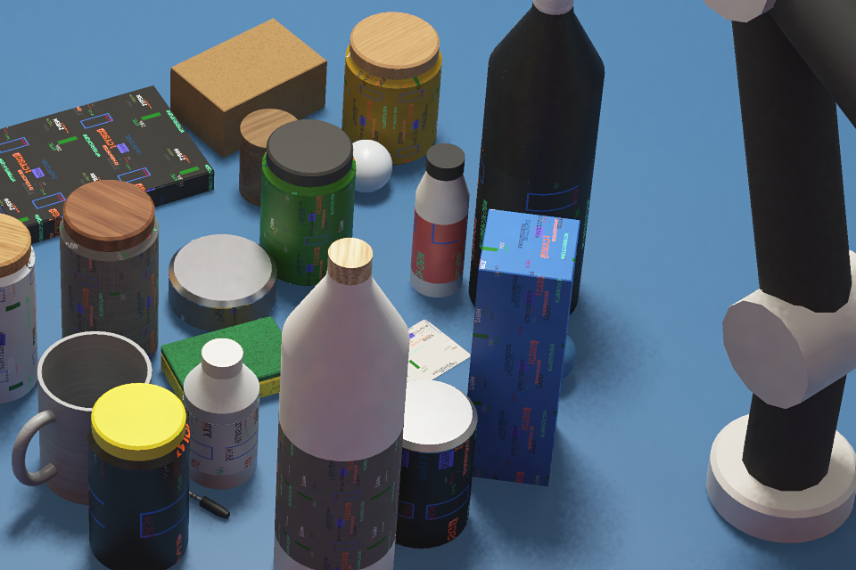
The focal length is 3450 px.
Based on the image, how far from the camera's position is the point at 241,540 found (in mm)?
2539

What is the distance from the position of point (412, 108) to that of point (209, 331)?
0.268m

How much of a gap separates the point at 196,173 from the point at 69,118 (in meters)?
0.125

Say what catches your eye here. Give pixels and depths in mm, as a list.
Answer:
- ball (371,166): 2799 mm
- jar (393,85): 2792 mm

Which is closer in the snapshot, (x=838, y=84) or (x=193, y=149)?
(x=838, y=84)

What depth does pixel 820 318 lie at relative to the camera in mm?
2443

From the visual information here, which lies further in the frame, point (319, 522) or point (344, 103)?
point (344, 103)

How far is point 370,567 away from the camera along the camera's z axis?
247.5cm

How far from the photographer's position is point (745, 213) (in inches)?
111.69

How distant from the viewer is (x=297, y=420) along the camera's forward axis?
7.806 ft

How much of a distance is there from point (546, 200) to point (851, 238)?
323 millimetres

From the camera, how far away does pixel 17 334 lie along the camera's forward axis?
257.9 cm

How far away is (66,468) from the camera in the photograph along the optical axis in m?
2.535

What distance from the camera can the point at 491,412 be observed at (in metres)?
2.550

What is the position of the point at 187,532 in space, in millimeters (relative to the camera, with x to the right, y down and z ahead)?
(-175, 180, 2512)

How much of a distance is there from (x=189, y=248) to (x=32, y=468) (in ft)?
0.789

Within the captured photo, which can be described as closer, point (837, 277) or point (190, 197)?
point (837, 277)

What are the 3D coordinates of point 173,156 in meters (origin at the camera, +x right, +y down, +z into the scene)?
(-0.208, -0.105, 2.818)
